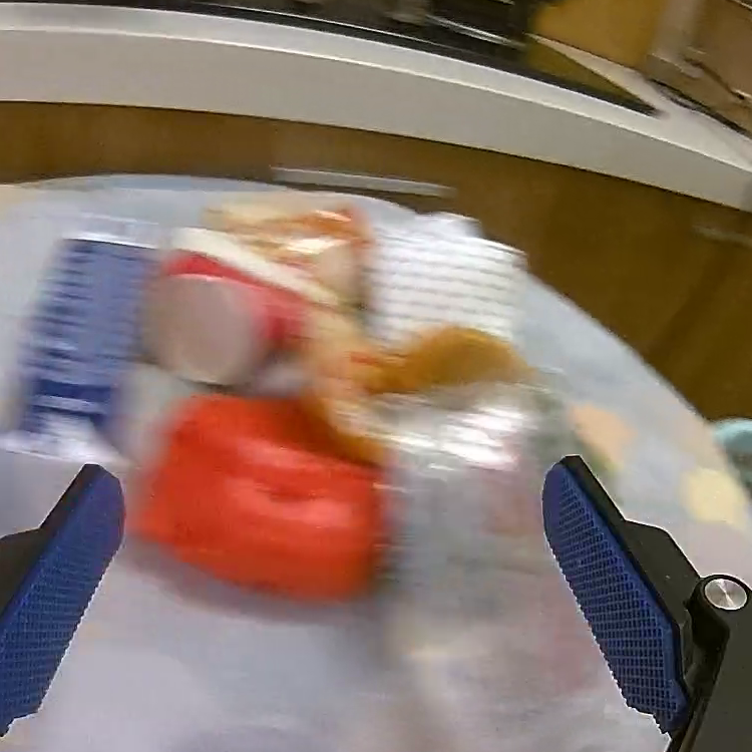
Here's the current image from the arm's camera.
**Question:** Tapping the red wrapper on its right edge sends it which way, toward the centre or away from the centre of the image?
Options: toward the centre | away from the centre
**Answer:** away from the centre

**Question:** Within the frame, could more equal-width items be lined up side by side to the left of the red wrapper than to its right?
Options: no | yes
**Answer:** no

